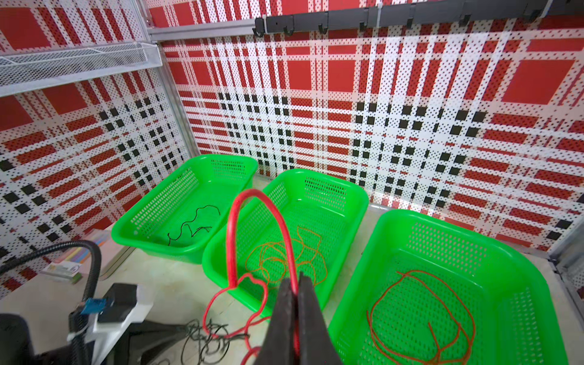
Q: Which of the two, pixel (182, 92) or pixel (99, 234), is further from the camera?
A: pixel (182, 92)
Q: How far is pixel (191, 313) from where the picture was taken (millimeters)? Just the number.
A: 421
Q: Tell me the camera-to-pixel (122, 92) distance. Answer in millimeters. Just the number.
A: 660
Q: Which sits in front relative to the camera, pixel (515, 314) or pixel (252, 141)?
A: pixel (515, 314)
